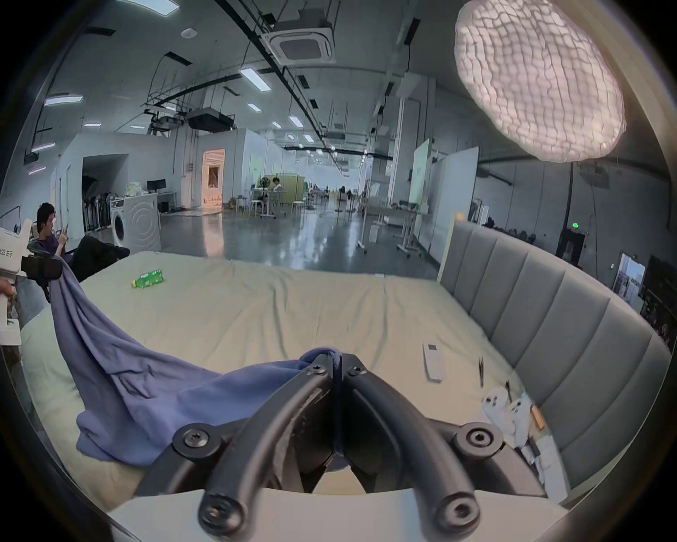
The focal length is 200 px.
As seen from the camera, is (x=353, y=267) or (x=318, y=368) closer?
(x=318, y=368)

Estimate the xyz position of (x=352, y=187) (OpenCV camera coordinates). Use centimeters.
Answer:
(48.4, -300.2, 673.9)

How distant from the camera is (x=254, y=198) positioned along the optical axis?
5681 mm

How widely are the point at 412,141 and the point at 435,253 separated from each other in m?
3.771

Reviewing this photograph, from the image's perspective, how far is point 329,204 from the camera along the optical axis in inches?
261.88

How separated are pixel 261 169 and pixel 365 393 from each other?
7934mm

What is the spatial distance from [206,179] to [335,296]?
25.832 feet

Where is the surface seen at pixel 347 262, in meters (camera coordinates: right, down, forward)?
(0.115, -0.126, 2.664)

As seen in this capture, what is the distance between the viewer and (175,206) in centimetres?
529.7

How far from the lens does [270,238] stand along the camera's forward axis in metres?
3.437

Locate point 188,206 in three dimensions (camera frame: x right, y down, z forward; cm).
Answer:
(-552.0, -238.5, 573.4)

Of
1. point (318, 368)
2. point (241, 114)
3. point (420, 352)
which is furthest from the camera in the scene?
point (241, 114)

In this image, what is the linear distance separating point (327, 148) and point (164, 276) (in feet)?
23.393

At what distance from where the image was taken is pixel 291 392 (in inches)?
2.82

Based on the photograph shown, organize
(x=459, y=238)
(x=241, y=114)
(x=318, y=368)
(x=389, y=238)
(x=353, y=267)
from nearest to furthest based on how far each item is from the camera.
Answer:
(x=318, y=368) → (x=459, y=238) → (x=353, y=267) → (x=389, y=238) → (x=241, y=114)

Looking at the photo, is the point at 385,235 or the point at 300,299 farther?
the point at 385,235

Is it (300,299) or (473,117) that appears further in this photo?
(473,117)

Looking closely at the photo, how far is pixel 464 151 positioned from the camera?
6.985ft

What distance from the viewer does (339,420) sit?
0.083 metres

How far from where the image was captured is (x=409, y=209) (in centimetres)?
315.2

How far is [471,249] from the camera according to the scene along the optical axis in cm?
72.9

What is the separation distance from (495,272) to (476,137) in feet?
26.038

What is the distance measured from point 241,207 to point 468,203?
20.050 feet
